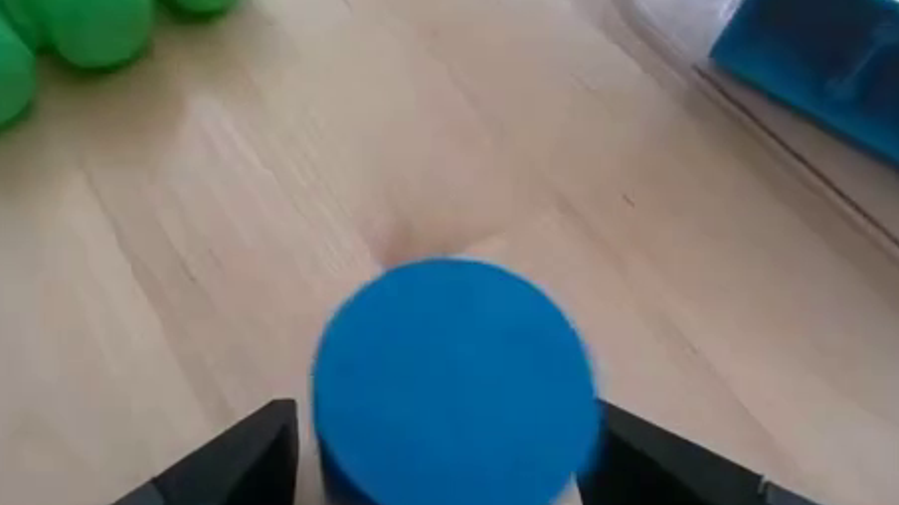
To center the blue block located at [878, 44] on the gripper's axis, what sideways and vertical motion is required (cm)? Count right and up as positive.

(10.0, 6.4)

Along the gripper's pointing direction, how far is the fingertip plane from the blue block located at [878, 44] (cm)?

6.2

